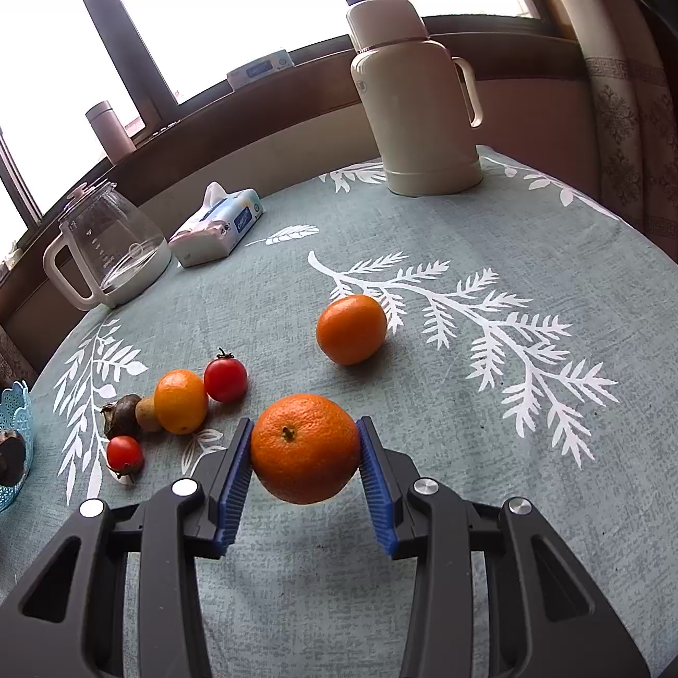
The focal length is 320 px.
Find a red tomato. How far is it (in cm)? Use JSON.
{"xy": [225, 375], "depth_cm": 19.8}
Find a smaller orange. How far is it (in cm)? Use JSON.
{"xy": [353, 323], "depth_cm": 17.2}
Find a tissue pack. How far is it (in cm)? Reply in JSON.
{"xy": [208, 236], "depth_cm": 38.1}
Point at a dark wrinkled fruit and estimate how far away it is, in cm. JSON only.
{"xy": [121, 422], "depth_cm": 20.2}
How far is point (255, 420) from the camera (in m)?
0.186
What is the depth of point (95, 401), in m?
0.281
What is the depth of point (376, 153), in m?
0.536
